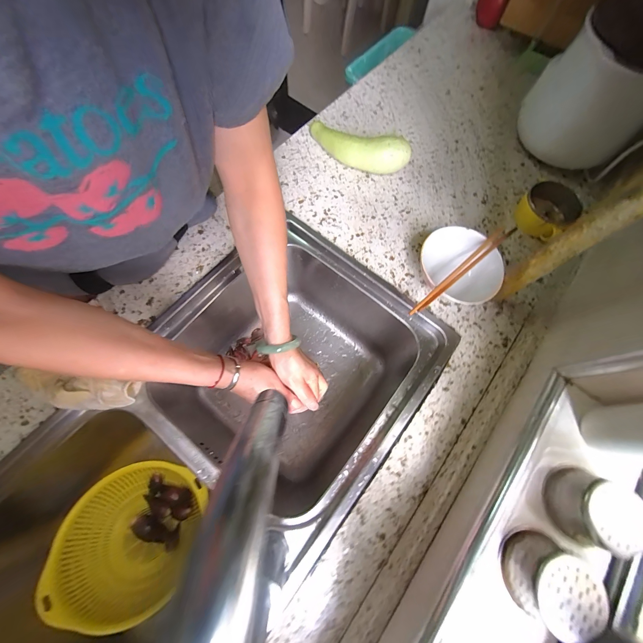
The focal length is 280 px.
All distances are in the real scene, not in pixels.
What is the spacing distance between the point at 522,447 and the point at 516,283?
0.757ft

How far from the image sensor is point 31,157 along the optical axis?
0.171 meters

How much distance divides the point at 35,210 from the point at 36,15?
127 millimetres

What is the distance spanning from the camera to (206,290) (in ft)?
1.570

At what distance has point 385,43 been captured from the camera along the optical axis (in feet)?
2.652

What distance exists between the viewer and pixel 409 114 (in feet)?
2.088

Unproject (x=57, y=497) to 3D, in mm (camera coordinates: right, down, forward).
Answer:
(-483, 324, 515)

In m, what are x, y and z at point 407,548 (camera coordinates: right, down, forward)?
(0.104, 0.275, 0.340)

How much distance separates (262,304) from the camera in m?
0.396

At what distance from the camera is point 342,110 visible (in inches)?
24.71

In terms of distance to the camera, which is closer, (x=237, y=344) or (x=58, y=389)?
(x=58, y=389)

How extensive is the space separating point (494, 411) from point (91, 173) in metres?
0.509

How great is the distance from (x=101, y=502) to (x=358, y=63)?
1.170 meters

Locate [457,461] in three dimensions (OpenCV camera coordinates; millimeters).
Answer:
(181, 187, 374)

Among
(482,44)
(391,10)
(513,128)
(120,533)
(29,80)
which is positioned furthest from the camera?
(391,10)

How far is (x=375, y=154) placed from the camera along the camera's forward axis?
526mm

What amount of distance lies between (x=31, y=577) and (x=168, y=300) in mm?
475

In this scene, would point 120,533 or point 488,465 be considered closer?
point 488,465

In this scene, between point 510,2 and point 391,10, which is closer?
point 510,2

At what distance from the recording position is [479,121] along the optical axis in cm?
63.6

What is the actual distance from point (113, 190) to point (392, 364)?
0.515 meters

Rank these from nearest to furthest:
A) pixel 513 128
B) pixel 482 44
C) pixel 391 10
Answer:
1. pixel 513 128
2. pixel 482 44
3. pixel 391 10

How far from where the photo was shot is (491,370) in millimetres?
450
